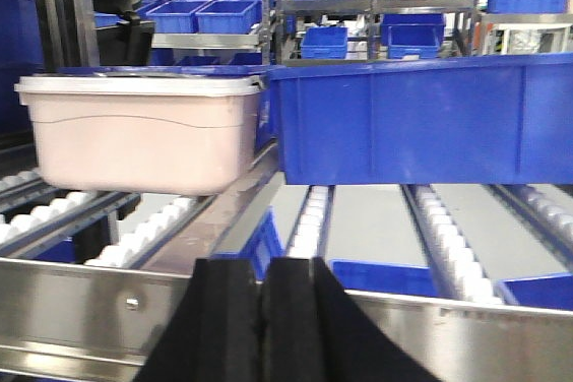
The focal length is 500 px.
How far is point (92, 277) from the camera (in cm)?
38.0
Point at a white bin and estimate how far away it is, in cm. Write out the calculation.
Position in the image: (143, 132)
Edge pixels: (33, 134), (253, 136)
Size in the image = √((253 − 33)² + (136 − 134)²) = 220 px
Real size ≈ 29.5 cm
Distance = focal length × real size / size in the image = 500 × 29.5 / 220 = 67.0 cm
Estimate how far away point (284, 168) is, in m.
0.72
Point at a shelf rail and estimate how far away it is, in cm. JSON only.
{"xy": [52, 310], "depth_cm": 39.7}
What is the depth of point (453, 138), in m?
0.67
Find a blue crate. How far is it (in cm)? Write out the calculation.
Position in the image: (427, 116)
Edge pixels: (423, 61), (425, 183)
Size in the image = √((425 − 423)² + (183 − 61)²) = 122 px
Real size ≈ 16.8 cm
Distance = focal length × real size / size in the image = 500 × 16.8 / 122 = 68.9 cm
